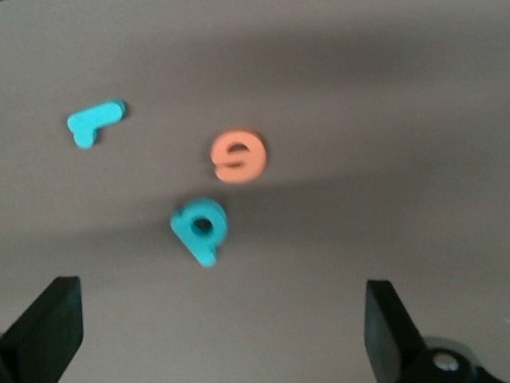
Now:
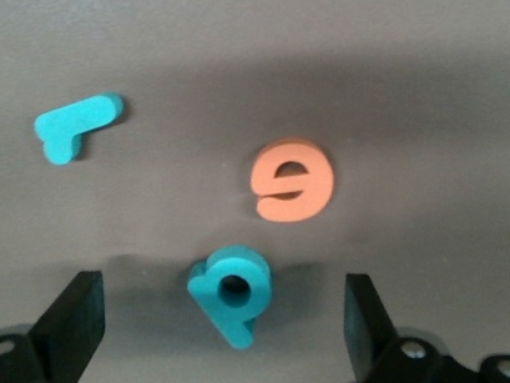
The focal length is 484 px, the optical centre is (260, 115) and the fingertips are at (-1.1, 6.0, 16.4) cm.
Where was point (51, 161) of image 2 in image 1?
[78, 145]
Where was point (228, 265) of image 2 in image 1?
[197, 210]
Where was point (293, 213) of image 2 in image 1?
[239, 177]
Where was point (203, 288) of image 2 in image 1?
[180, 226]
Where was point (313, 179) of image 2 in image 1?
[252, 154]
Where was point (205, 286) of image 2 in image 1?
[181, 224]
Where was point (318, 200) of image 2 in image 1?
[256, 168]
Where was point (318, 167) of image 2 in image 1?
[255, 147]
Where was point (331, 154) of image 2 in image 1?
[263, 137]
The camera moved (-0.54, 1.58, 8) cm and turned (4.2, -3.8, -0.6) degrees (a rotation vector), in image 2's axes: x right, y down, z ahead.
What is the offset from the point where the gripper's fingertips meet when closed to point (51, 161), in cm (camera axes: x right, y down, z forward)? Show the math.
Same point in image 1: (78, 145)
Lens distortion: small
Without the rotation = (78, 145) rotated by (-4.2, 3.8, 0.6) degrees = (112, 178)
Disparity in x = 112 - 51 = 61 px
Pixels from centre = 112 - 260 = -148 px
Depth = (focal length * move right - pixels from centre * move ahead) / disparity = (484 * (-0.54) - (-148) * 8) / 61 = (-261.36 - (-1184)) / 61 = 922.64 / 61 = 15.1 cm
Right of the camera = (x - centre x) * depth / focal length = (51 - 260) * 15.1 / 484 = -6.5 cm
Down from the camera = (y - centre y) * depth / focal length = (161 - 115) * 15.1 / 484 = 1.4 cm
Offset = (right, down, depth) - fingertips = (-6.5, 1.4, 15.1) - (-1.1, 6.0, 16.4) = (-5.4, -4.6, -1.3) cm
Between the fingers? no
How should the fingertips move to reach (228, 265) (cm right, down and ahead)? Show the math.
Same point in image 1: (197, 210)
Lens distortion: small
Without the rotation = (197, 210) rotated by (-4.2, 3.8, 0.6) degrees = (227, 246)
Disparity in y = 246 - 265 = -19 px
Pixels from centre = 246 - 115 = 131 px
Depth = (focal length * move down - pixels from centre * move ahead) / disparity = (484 * 1.58 - 131 * 8) / (-19) = (764.72 - 1048) / (-19) = -283.28 / (-19) = 14.9 cm
Right of the camera = (x - centre x) * depth / focal length = (228 - 260) * 14.9 / 484 = -1.0 cm
Down from the camera = (y - centre y) * depth / focal length = (265 - 115) * 14.9 / 484 = 4.6 cm
Offset = (right, down, depth) - fingertips = (-1.0, 4.6, 14.9) - (-1.1, 6.0, 16.4) = (0.1, -1.4, -1.5) cm
Between the fingers? maybe
